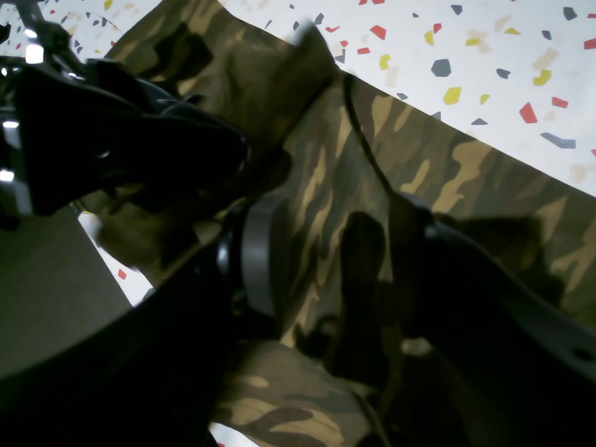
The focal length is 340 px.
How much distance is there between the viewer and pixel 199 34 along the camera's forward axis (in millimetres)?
332

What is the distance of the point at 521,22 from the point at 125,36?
36.4cm

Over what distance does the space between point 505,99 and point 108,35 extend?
1.264ft

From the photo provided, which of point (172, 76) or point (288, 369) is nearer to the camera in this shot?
point (288, 369)

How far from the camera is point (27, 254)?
5.104ft

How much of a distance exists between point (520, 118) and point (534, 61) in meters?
0.047

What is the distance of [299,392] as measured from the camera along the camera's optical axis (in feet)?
0.714

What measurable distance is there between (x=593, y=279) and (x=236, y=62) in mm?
314

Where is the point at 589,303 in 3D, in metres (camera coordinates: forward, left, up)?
(0.182, -0.172, -0.048)

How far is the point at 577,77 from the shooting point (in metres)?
0.215

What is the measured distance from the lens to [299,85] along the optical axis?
28.5 cm

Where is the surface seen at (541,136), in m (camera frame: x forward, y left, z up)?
(0.216, -0.166, 0.060)

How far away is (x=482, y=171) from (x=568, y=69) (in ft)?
0.317

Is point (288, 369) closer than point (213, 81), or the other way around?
point (288, 369)

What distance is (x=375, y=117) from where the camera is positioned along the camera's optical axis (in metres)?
0.255

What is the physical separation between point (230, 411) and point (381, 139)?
8.52 inches

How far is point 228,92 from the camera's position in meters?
0.304

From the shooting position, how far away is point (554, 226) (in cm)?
19.8

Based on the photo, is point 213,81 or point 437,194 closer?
point 437,194

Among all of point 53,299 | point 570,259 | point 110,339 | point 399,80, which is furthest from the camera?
point 53,299

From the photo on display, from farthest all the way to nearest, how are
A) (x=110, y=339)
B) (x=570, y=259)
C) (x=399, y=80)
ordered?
1. (x=399, y=80)
2. (x=570, y=259)
3. (x=110, y=339)

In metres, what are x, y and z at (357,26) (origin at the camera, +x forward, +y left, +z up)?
(0.286, -0.052, 0.168)

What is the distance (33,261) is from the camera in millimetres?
1536
